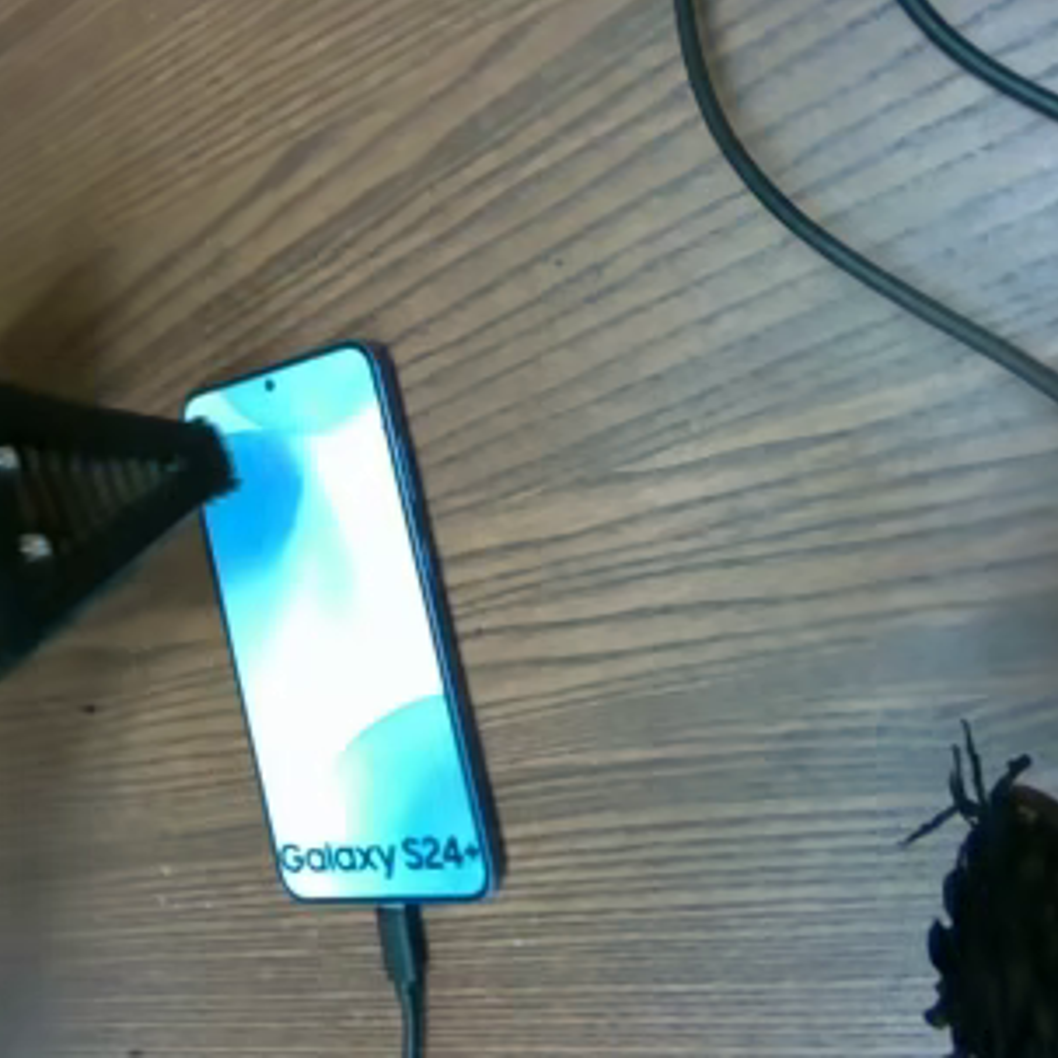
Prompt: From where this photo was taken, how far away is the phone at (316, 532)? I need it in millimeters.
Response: 332 mm

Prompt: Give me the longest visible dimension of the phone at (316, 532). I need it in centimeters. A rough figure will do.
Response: 16 cm

